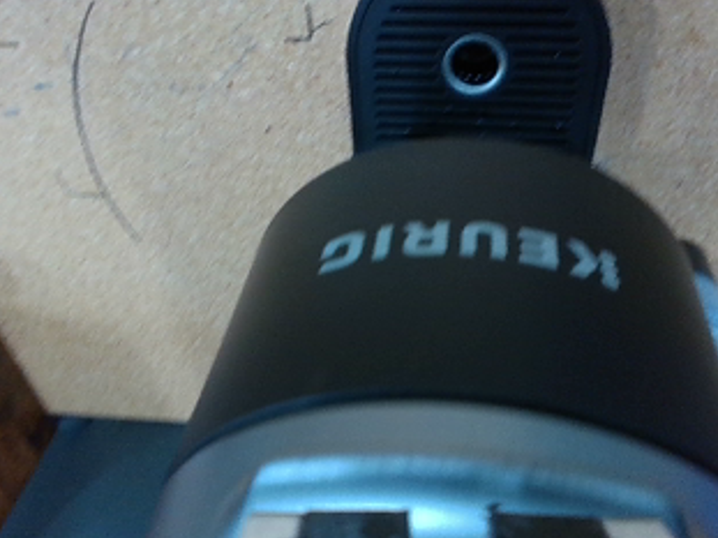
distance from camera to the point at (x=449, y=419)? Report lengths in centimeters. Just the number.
10.1
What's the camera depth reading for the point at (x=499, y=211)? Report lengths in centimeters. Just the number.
13.8
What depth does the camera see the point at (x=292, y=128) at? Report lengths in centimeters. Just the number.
39.2
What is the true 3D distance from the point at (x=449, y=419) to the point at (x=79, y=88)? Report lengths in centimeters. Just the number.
36.0
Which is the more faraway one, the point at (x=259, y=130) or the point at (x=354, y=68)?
point at (x=259, y=130)
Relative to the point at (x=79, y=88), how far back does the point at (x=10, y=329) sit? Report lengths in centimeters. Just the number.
15.3
